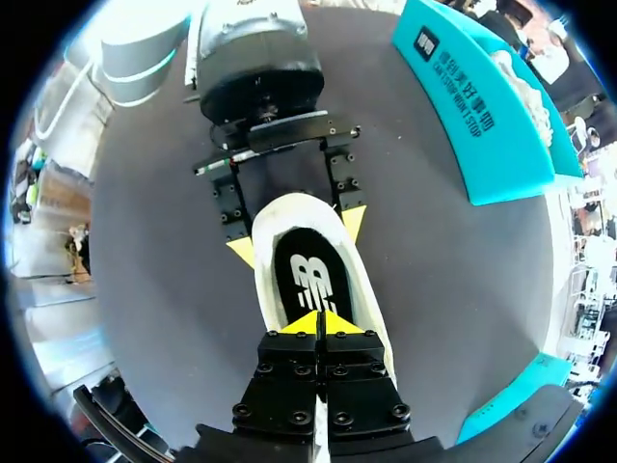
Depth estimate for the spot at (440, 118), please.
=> The range from the camera to the spot at (440, 118) is 0.230 metres.
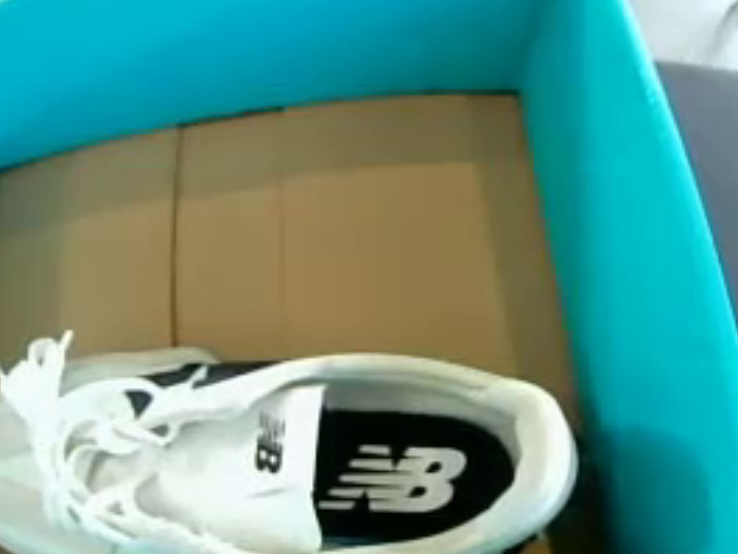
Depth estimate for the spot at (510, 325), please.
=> The range from the camera to the spot at (510, 325) is 0.303 metres.
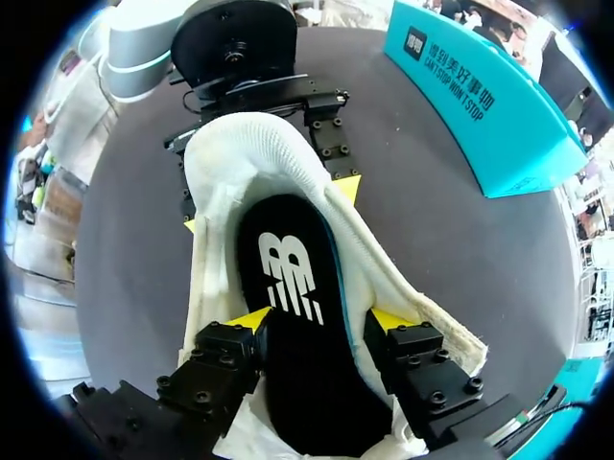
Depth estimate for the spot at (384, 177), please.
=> The range from the camera to the spot at (384, 177) is 0.180 metres.
